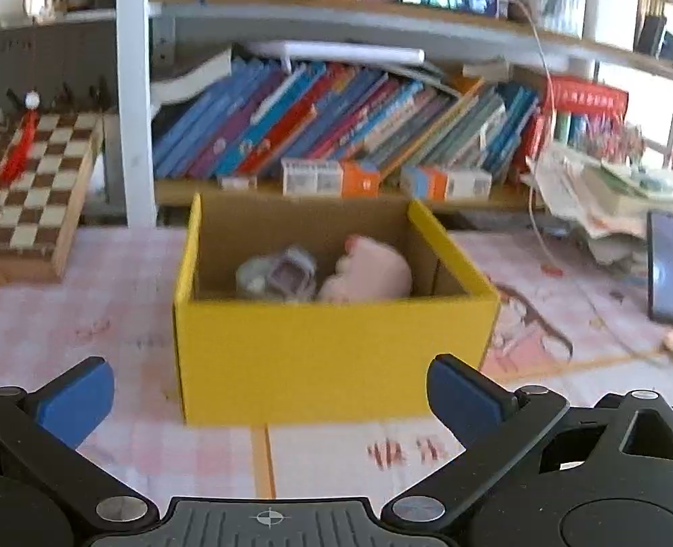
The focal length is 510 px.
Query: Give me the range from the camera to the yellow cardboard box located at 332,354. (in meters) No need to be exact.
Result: 0.35
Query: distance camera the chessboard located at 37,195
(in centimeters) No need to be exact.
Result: 52
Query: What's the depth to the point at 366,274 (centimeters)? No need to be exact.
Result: 48
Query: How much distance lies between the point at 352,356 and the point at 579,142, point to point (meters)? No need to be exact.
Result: 0.67
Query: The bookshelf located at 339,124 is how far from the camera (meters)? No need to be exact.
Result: 0.72
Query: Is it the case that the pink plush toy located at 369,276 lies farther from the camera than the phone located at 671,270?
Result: No.
